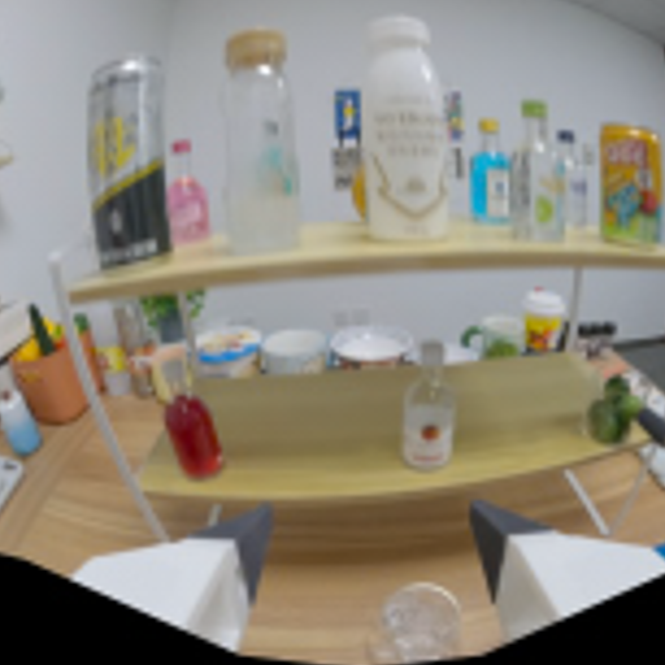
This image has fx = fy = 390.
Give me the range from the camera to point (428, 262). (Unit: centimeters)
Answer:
The camera is 20 cm from point (428, 262).
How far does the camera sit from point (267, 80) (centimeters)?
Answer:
It's roughly 18 cm from the lens.
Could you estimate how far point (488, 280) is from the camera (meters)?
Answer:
Looks like 2.07 m.
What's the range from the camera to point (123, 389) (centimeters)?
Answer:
Maybe 73 cm.
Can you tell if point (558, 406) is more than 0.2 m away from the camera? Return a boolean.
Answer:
true
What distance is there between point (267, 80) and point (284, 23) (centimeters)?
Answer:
I get 209 cm.
